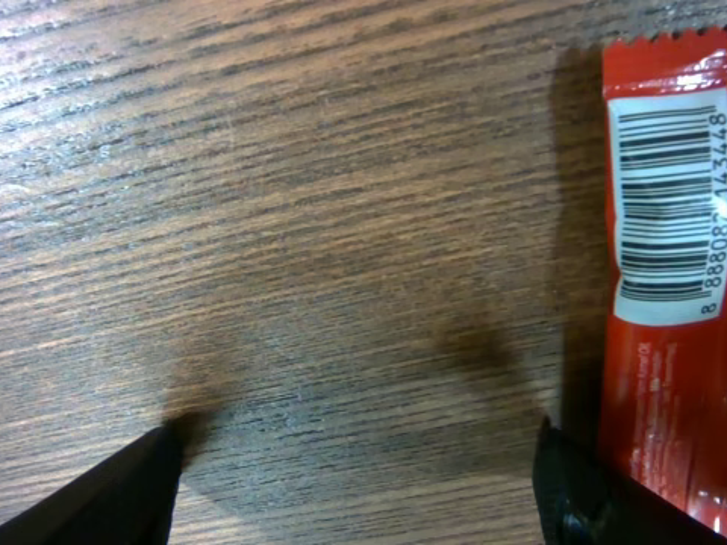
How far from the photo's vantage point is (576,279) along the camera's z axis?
8.3 cm

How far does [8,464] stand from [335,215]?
85 millimetres

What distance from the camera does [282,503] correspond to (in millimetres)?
102

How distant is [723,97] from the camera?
2.45 inches

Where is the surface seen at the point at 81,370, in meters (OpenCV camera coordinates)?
(-0.052, 0.018, 0.090)

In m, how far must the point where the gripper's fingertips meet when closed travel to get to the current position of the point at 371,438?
0.004

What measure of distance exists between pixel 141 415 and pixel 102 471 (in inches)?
0.85

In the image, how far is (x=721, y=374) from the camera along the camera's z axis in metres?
0.076

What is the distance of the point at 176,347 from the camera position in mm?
88

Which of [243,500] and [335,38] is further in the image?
[243,500]

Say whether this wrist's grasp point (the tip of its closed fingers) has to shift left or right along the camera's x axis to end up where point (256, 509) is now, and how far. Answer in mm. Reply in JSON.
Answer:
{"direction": "left", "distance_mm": 21}

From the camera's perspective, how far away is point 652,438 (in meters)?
0.079

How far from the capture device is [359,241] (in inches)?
3.17

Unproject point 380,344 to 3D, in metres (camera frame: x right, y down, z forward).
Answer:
(0.003, 0.013, 0.088)

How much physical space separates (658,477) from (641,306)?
3.2 centimetres

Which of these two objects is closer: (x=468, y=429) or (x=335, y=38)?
(x=335, y=38)

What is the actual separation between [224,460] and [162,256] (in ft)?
0.144

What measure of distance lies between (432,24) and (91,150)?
0.054m

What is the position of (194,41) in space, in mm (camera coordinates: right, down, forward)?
(-24, -33, 69)

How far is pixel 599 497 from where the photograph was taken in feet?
0.233

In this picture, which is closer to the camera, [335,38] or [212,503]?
[335,38]

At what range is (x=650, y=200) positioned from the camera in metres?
0.066

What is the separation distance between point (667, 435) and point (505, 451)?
0.096ft

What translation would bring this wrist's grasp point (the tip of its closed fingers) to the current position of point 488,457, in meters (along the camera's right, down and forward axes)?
(0.026, 0.002, 0.003)
